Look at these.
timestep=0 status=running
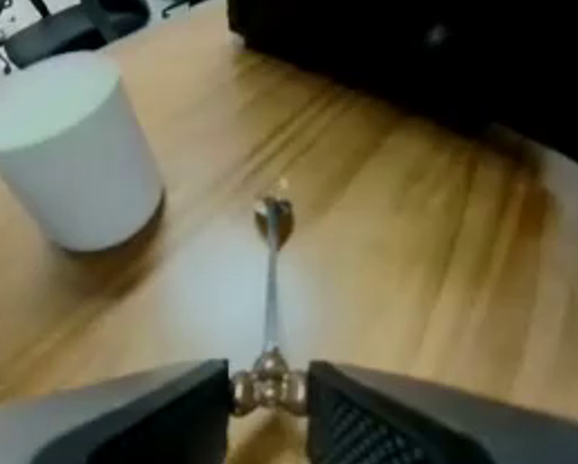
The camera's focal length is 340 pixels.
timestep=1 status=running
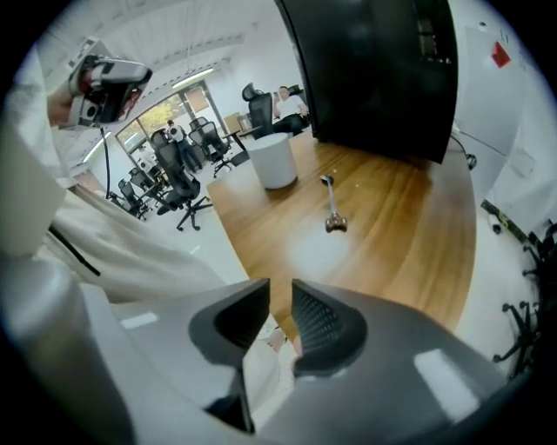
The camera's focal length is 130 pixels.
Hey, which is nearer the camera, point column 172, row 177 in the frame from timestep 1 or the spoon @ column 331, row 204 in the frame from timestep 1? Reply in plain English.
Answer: The spoon @ column 331, row 204 in the frame from timestep 1 is closer.
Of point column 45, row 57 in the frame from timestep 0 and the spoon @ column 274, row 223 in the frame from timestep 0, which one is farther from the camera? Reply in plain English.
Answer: I think point column 45, row 57 in the frame from timestep 0.
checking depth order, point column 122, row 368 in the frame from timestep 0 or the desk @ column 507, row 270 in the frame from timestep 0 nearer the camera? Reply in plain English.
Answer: Point column 122, row 368 in the frame from timestep 0, by the look of it.
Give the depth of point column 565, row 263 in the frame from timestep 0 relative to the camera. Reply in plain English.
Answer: Roughly 0.197 m from the viewpoint.
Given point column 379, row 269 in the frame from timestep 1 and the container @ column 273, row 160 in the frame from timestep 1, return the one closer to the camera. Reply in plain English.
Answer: Point column 379, row 269 in the frame from timestep 1 is nearer the lens.
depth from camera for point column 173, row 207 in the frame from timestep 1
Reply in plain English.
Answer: The depth is 1.244 m.
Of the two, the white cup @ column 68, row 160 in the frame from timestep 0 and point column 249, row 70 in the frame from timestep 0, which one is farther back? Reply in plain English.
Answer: That's point column 249, row 70 in the frame from timestep 0.
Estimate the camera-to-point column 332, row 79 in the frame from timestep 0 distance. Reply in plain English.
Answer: Roughly 0.306 m.
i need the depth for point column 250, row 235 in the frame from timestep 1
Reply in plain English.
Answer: It's about 0.208 m away.
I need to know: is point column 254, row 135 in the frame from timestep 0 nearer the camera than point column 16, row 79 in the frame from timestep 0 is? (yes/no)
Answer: No.
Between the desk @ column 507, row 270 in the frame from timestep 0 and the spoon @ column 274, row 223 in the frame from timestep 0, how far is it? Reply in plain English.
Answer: It's about 0.151 m.
